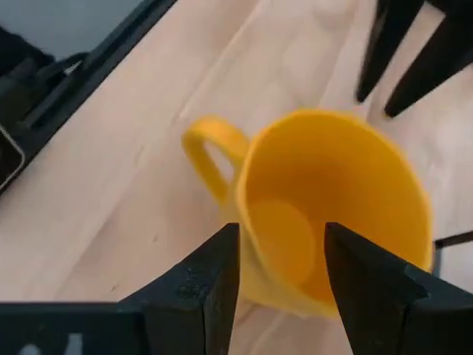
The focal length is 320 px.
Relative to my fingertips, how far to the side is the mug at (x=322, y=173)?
Probably 2.5 cm right.

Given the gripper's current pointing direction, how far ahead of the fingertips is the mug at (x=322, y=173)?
The mug at (x=322, y=173): 6.5 cm.

